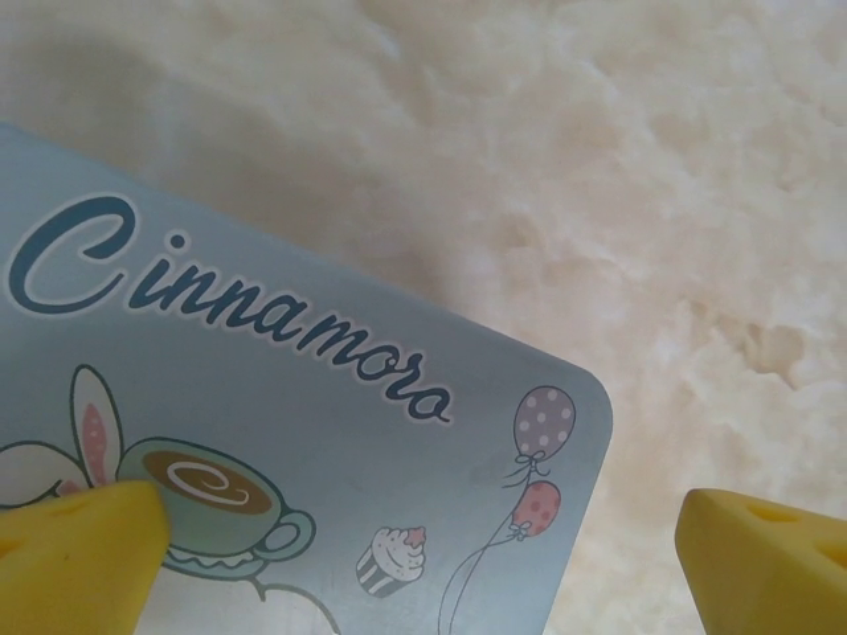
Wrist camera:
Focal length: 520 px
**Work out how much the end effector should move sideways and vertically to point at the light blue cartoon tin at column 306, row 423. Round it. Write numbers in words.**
Left: two centimetres; up: one centimetre.

